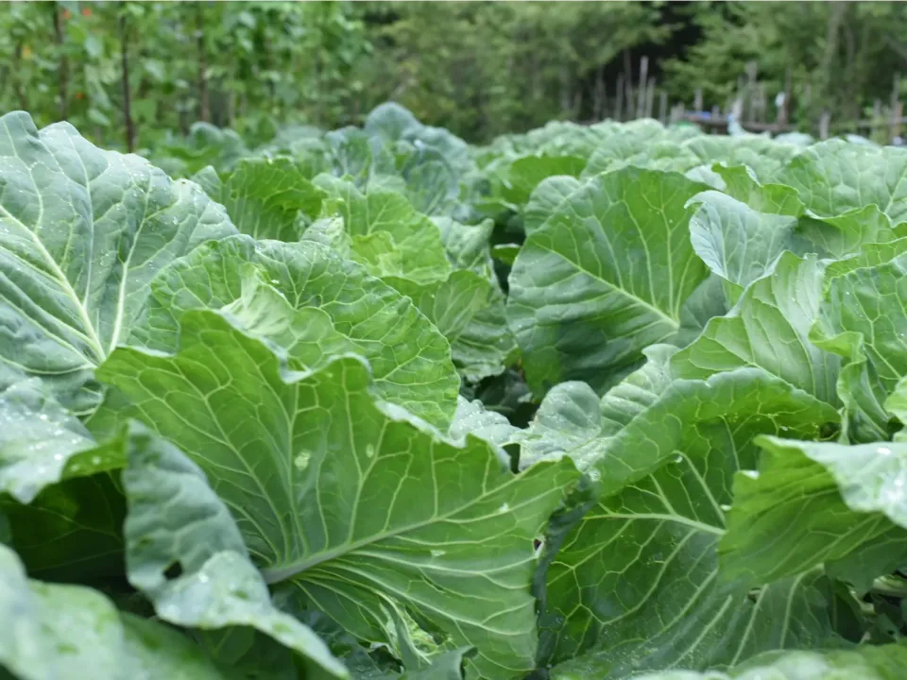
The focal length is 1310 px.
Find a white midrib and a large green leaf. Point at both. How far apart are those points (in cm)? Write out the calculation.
White midrib: pixel (369, 539), depth ≈ 105.0 cm
Large green leaf: pixel (324, 290), depth ≈ 111.4 cm
Difference across the image ≈ 20.6 cm
Depth difference = 111.4 - 105.0 = 6.4 cm
Distance = sqrt(difference across the image^2 + depth difference^2) = sqrt(20.6^2 + 6.4^2) = 21.6 cm
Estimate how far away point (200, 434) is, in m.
1.038
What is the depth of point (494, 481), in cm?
102.8
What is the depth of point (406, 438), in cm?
102.3
